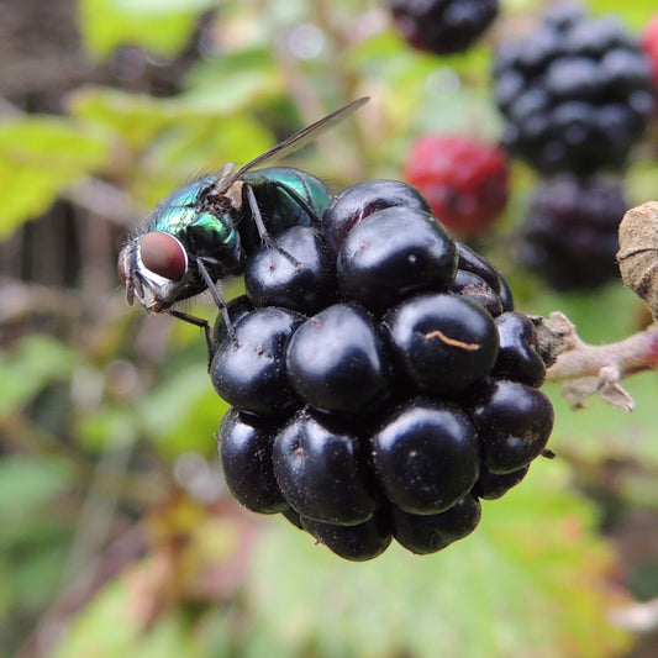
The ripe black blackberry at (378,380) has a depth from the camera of 5.7 centimetres.
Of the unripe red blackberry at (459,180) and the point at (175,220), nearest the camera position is the point at (175,220).
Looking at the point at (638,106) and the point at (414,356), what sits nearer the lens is the point at (414,356).
